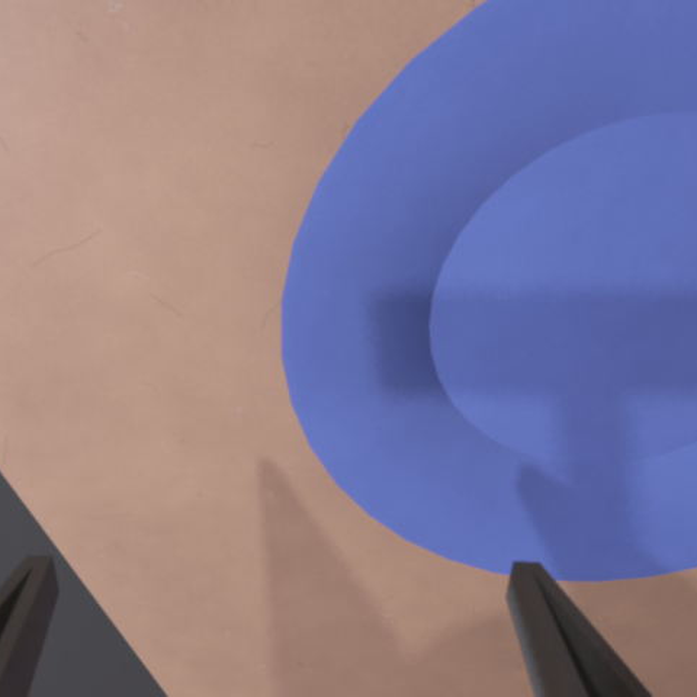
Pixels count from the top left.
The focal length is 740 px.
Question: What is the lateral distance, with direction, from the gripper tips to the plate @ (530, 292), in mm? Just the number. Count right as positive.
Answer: +65

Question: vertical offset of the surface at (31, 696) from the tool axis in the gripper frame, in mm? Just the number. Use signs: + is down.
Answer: +193

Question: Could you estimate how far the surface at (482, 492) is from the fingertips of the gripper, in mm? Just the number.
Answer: 129

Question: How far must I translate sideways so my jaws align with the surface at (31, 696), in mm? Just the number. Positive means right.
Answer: -102

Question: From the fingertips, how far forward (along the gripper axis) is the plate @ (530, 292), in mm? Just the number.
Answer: 98

